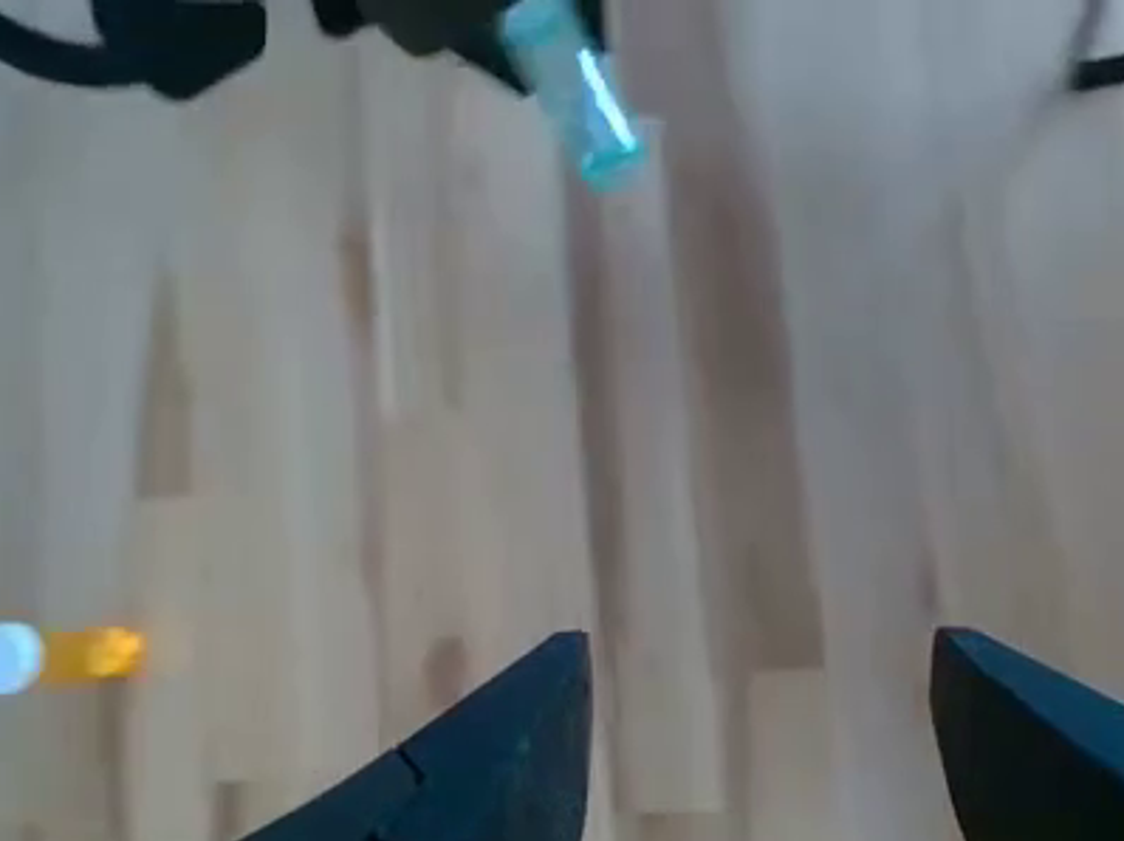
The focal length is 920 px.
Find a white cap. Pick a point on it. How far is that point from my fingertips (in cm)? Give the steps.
Where the fingertips would meet: pixel (779, 664), depth: about 10.9 cm
White cap: pixel (4, 661), depth: about 34.2 cm
Forward = object depth - fingertip depth = 34.2 - 10.9 = 23.3 cm
Right of the fingertips: about -27.0 cm
Down from the fingertips: about 3.9 cm
Straight-line distance = sqrt(forward^2 + right^2 + down^2) = sqrt(23.3^2 + (-27.0)^2 + 3.9^2) = 35.9 cm
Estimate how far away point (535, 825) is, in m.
0.08
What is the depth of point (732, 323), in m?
0.36
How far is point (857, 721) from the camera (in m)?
0.33
